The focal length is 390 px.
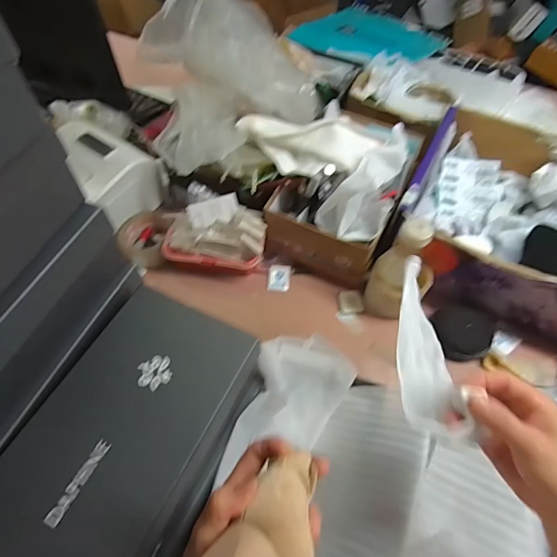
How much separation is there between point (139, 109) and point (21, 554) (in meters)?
0.839

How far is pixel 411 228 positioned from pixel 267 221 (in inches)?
9.57

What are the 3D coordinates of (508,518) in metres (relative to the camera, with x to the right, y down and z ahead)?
(0.247, 0.257, 0.421)

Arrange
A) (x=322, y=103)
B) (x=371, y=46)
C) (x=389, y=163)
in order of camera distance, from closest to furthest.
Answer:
(x=389, y=163) < (x=322, y=103) < (x=371, y=46)

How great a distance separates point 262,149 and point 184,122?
0.443 ft

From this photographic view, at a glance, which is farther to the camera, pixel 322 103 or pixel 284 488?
pixel 322 103

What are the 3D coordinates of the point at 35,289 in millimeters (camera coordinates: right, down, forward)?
(-223, 10, 361)

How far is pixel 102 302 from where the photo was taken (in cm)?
45.1

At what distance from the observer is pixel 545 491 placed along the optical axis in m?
0.303

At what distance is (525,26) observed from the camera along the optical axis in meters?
2.105

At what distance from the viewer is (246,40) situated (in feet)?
2.112

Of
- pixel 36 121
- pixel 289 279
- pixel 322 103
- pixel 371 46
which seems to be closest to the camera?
pixel 36 121

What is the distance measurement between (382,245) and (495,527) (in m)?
0.389

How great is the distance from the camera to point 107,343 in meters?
0.431

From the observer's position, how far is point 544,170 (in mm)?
699

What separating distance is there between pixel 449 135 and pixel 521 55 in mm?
2033

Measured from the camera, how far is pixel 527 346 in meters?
0.629

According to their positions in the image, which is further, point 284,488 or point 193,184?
point 193,184

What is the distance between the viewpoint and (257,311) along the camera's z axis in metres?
0.694

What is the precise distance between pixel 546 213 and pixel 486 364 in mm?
293

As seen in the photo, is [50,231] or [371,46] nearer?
[50,231]

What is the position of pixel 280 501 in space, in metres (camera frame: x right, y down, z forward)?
(0.001, 0.157, 0.277)

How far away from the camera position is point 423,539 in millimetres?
414
